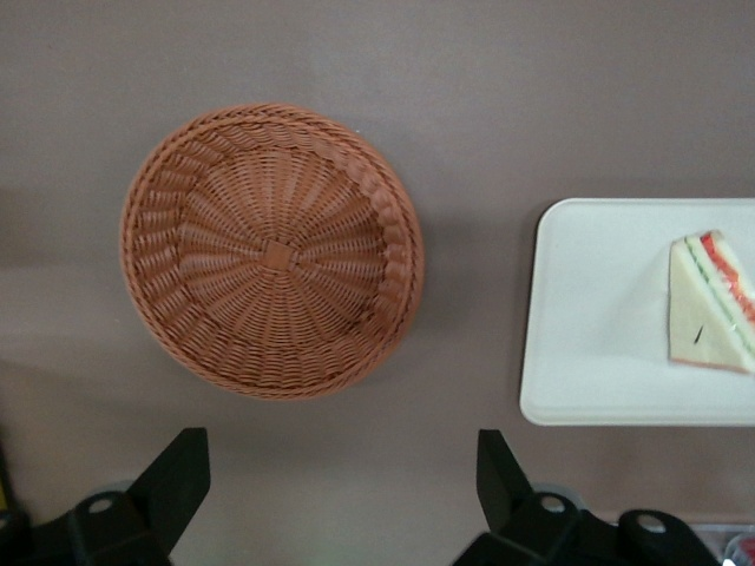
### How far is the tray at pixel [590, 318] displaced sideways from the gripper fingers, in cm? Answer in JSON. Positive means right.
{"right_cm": 24.8}

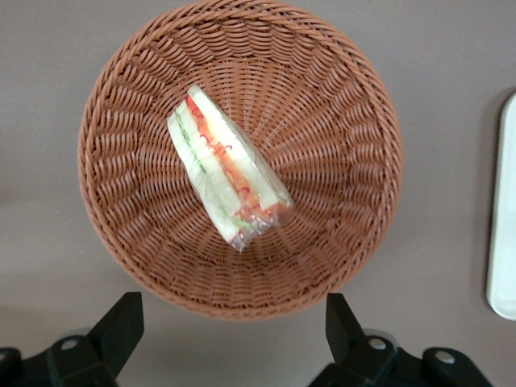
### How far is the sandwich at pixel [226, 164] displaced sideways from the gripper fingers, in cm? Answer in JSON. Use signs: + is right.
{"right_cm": -1.3}

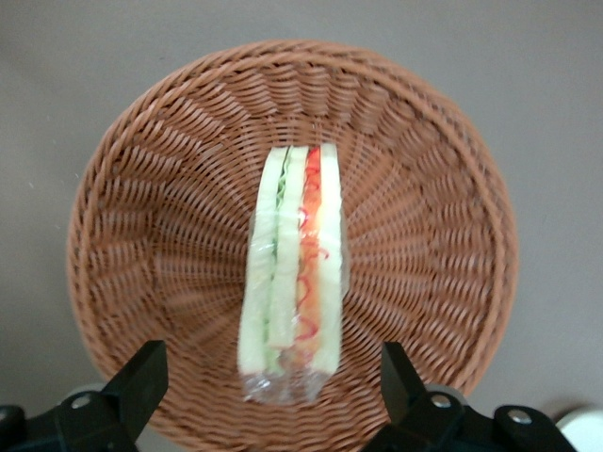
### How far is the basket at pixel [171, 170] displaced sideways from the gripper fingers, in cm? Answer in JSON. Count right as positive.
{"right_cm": -8.3}

